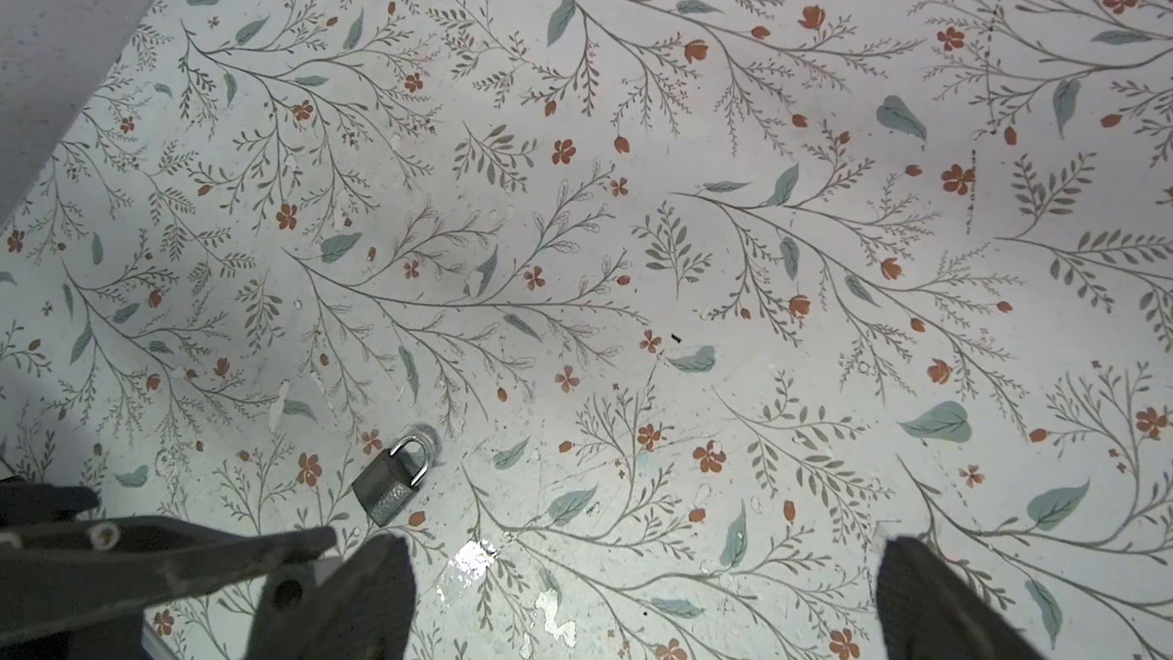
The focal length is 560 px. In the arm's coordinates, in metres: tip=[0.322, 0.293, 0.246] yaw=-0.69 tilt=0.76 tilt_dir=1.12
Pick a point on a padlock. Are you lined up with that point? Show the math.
Padlock: at (386, 484)
Where the gripper would land if lowered straight down: (733, 459)
Error right in the image ≈ -0.202 m
Error up in the image ≈ -0.013 m
Image right, in the arm's axes = (cos(yaw), sin(yaw)) = (cos(-0.69), sin(-0.69)) = (0.771, -0.637)
Image up, in the arm's axes = (-sin(yaw), cos(yaw)) = (0.637, 0.771)
Move = error right × image right + error up × image up = -0.202 × (0.771, -0.637) + (-0.013) × (0.637, 0.771) = (-0.164, 0.119) m
Target = tip + move = (0.322, 0.293) + (-0.164, 0.119) = (0.158, 0.412) m
Length of the move = √((-0.164)² + 0.119²) = 0.203 m
Lined up (within 0.02 m)? 0.203 ≥ 0.02, so no
